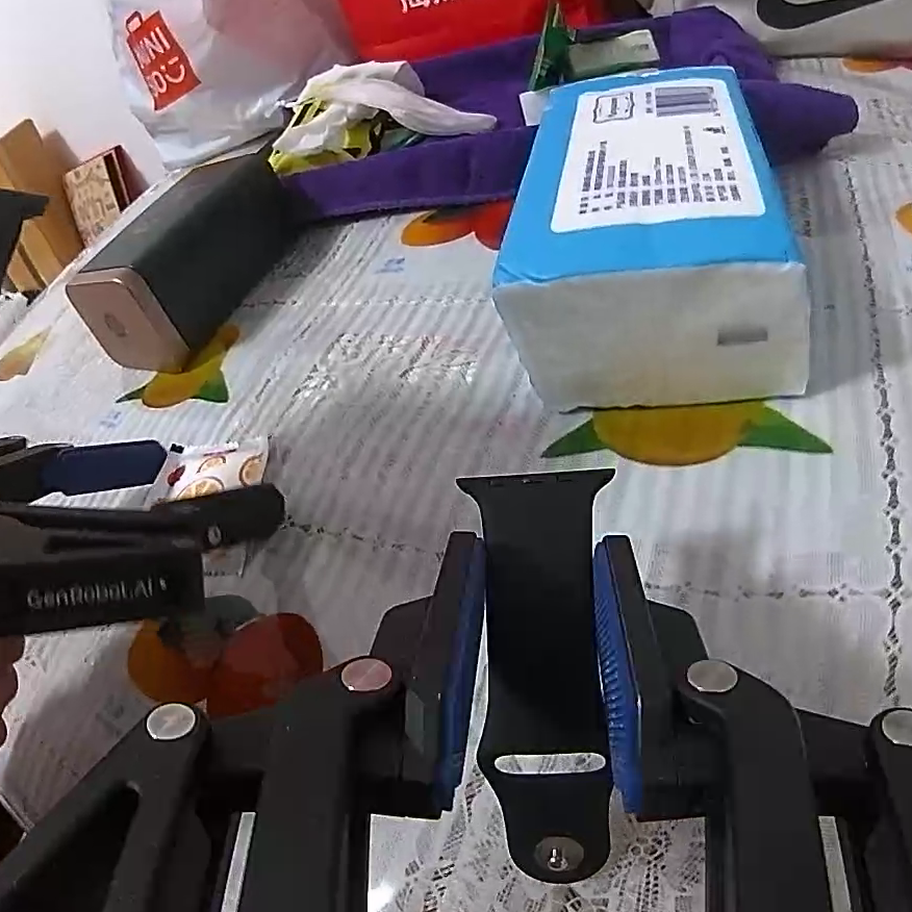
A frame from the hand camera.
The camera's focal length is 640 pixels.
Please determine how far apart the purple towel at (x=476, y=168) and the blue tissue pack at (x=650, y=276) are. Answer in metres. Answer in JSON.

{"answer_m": 0.185}

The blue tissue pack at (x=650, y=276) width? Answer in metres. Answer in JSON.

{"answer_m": 0.086}

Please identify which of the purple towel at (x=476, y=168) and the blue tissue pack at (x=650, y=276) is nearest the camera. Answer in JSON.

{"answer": "blue tissue pack"}

